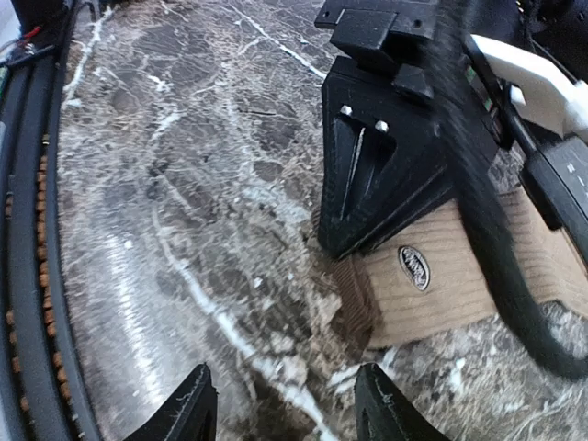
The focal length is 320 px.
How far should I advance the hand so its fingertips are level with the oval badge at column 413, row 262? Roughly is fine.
roughly 7cm

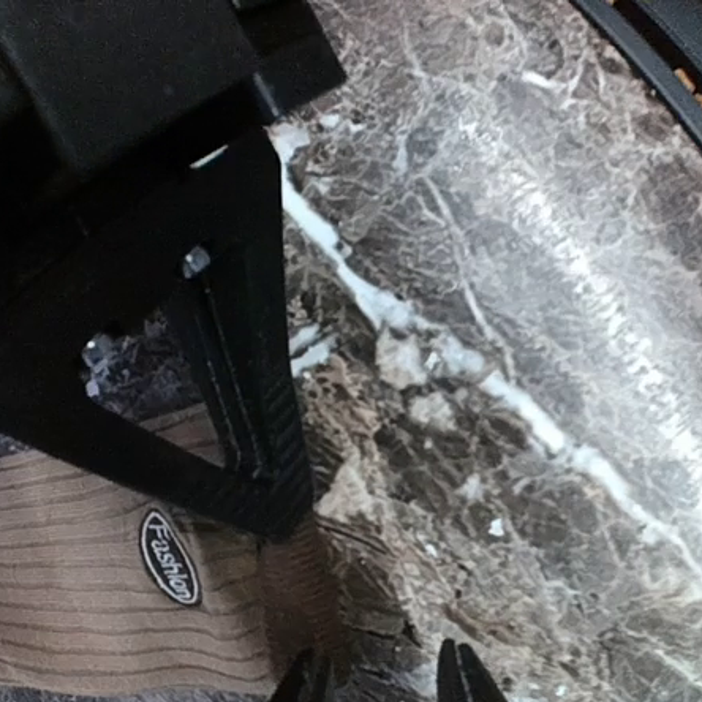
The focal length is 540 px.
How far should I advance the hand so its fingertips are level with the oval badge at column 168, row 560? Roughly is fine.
roughly 3cm

